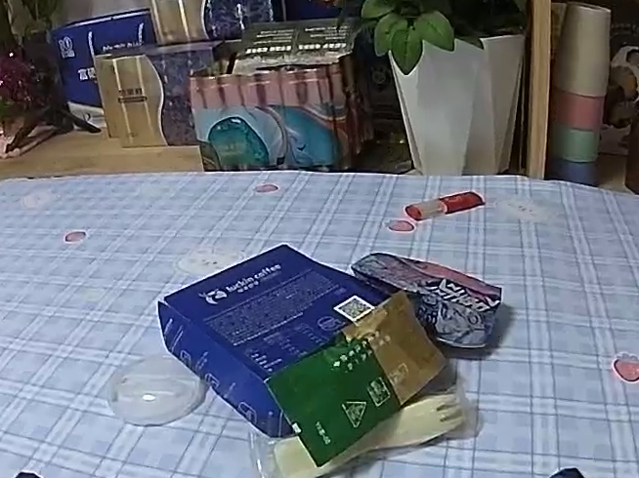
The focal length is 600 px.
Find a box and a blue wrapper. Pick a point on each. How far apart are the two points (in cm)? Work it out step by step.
Box: at (252, 318), depth ≈ 40.5 cm
Blue wrapper: at (453, 305), depth ≈ 39.3 cm
Difference in the image plane ≈ 13.4 cm
Depth difference = 40.5 - 39.3 = 1.2 cm
Total distance = sqrt(difference in the image plane^2 + depth difference^2) = sqrt(13.4^2 + 1.2^2) = 13.5 cm
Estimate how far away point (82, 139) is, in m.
1.09
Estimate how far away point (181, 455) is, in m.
0.36
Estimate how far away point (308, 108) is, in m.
0.70
